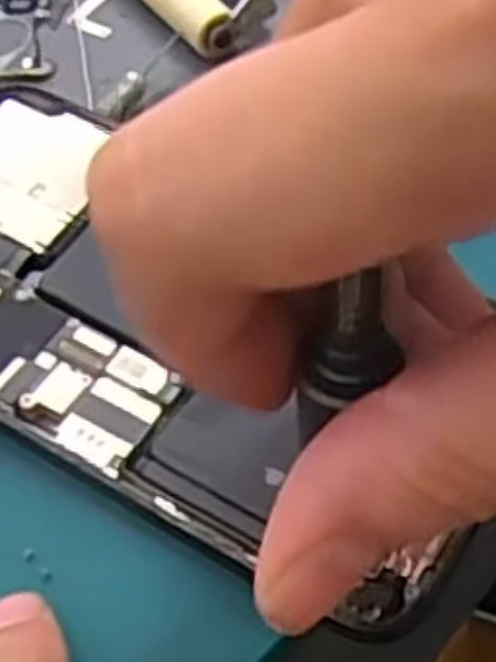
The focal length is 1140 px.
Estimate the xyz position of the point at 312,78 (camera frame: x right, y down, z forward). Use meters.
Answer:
(0.007, -0.026, 0.116)

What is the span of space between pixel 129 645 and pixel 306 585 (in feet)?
0.244

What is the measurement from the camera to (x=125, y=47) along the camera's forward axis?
340 mm

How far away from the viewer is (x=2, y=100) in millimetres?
291

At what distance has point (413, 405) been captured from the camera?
14.6cm

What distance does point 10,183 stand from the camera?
0.277m

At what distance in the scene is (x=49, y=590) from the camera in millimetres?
226

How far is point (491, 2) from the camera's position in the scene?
104 millimetres

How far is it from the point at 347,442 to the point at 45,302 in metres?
0.122

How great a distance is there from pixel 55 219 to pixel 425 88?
172 mm

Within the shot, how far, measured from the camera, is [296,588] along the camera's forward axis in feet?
0.512

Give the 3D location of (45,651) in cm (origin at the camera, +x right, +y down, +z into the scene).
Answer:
(-3.3, 5.2, 19.8)

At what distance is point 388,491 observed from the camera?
148 mm

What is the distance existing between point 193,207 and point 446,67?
30mm

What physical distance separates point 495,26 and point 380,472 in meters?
0.064

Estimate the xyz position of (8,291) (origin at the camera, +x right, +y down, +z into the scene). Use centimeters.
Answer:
(-5.2, -0.9, 26.0)

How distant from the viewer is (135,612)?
22.3 centimetres
